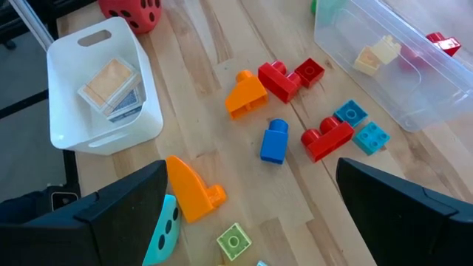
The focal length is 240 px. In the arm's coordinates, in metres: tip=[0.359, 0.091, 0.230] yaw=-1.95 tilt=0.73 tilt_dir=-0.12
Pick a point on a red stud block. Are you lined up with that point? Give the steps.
Red stud block: at (322, 143)
Where the gripper would land if lowered straight down: (282, 203)
Offset right in the image ≈ 0.057 m
Offset up in the image ≈ 0.072 m
Image right, in the arm's axes = (cos(yaw), sin(yaw)) = (cos(-1.95), sin(-1.95)) = (-0.370, -0.929)
Image up, in the arm's axes = (-sin(yaw), cos(yaw)) = (0.929, -0.370)
Move = offset right × image right + offset up × image up = 0.057 × (-0.370, -0.929) + 0.072 × (0.929, -0.370) = (0.046, -0.080) m
New position = tip + move = (0.359, 0.091) + (0.046, -0.080) = (0.405, 0.011) m
Length of the move = √(0.046² + (-0.080)²) = 0.092 m
Lined up (within 0.02 m)? 0.092 ≥ 0.02, so no
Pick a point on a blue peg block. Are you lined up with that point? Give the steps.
Blue peg block: at (350, 114)
Where the gripper would land if lowered straight down: (282, 203)
Offset right in the image ≈ 0.100 m
Offset up in the image ≈ 0.115 m
Image right, in the arm's axes = (cos(yaw), sin(yaw)) = (cos(-1.95), sin(-1.95)) = (-0.370, -0.929)
Image up, in the arm's axes = (-sin(yaw), cos(yaw)) = (0.929, -0.370)
Move = offset right × image right + offset up × image up = 0.100 × (-0.370, -0.929) + 0.115 × (0.929, -0.370) = (0.070, -0.135) m
New position = tip + move = (0.359, 0.091) + (0.070, -0.135) = (0.429, -0.044) m
Length of the move = √(0.070² + (-0.135)²) = 0.152 m
Lined up (within 0.02 m)? 0.152 ≥ 0.02, so no
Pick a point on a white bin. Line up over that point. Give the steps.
White bin: at (83, 131)
Where the gripper would land if lowered straight down: (282, 203)
Offset right in the image ≈ -0.307 m
Offset up in the image ≈ 0.110 m
Image right, in the arm's axes = (cos(yaw), sin(yaw)) = (cos(-1.95), sin(-1.95)) = (-0.370, -0.929)
Image up, in the arm's axes = (-sin(yaw), cos(yaw)) = (0.929, -0.370)
Move = offset right × image right + offset up × image up = -0.307 × (-0.370, -0.929) + 0.110 × (0.929, -0.370) = (0.216, 0.245) m
New position = tip + move = (0.359, 0.091) + (0.216, 0.245) = (0.575, 0.336) m
Length of the move = √(0.216² + 0.245²) = 0.327 m
Lined up already (within 0.02 m)? 0.327 ≥ 0.02, so no
